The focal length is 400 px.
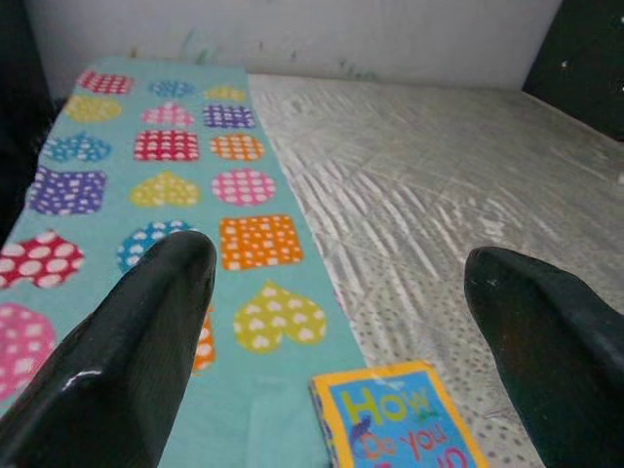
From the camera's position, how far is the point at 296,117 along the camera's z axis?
1.086 meters

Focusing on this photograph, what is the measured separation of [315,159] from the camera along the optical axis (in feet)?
2.991

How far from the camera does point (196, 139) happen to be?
888 millimetres

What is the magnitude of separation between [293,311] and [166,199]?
0.334 meters

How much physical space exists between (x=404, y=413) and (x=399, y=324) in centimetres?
14.0

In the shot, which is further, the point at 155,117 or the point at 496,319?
the point at 155,117

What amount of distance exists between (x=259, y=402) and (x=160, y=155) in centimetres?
58.1

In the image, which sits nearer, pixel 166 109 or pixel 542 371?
pixel 542 371

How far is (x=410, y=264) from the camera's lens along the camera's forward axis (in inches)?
26.10

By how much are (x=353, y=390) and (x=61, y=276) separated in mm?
418

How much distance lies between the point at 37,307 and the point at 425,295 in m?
0.530

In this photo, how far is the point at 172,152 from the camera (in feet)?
2.726

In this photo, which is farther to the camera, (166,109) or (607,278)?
(166,109)

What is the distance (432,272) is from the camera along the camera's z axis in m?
0.655

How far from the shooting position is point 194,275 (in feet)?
0.281

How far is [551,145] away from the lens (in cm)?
124.5

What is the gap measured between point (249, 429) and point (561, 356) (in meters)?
0.398

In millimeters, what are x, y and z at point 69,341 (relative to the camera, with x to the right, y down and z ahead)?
(-39, 17, 62)

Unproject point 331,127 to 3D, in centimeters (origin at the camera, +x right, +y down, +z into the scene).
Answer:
(3.9, -28.8, 106.9)

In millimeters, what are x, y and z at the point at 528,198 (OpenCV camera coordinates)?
(492, -83, 921)

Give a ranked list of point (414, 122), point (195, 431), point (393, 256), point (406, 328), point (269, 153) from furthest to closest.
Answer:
point (414, 122)
point (269, 153)
point (393, 256)
point (406, 328)
point (195, 431)

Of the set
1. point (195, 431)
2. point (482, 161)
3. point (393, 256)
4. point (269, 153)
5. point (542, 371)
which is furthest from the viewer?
point (482, 161)

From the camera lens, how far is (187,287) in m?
0.082
